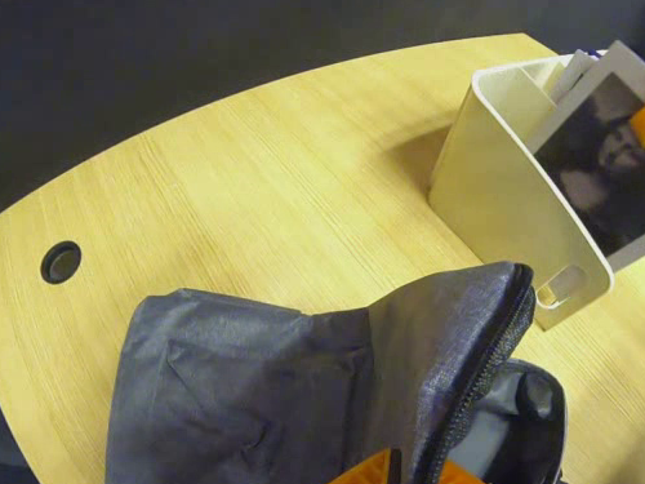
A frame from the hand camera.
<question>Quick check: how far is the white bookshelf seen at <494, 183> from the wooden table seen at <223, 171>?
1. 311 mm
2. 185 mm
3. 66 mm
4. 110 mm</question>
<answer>1</answer>
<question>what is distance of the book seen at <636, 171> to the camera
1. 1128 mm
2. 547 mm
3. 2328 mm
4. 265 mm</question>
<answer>4</answer>
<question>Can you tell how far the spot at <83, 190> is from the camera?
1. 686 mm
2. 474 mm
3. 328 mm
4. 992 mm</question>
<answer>2</answer>
